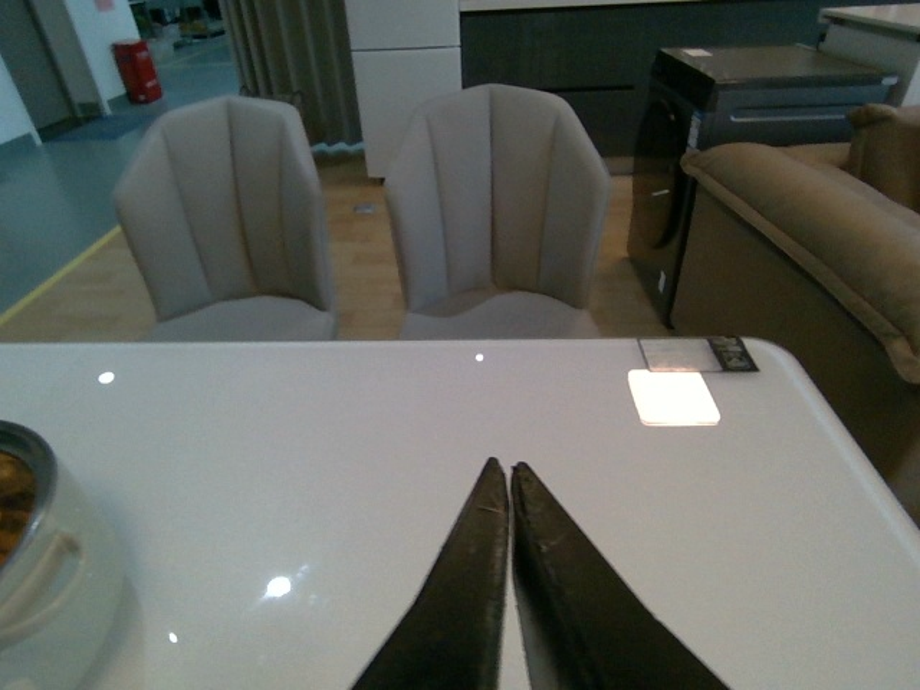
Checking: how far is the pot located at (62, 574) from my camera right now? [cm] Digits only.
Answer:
36.7
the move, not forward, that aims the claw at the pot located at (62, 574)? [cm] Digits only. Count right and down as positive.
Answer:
-26.6, +23.9
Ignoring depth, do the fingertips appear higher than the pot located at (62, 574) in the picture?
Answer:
yes
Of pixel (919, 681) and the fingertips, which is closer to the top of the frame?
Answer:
the fingertips
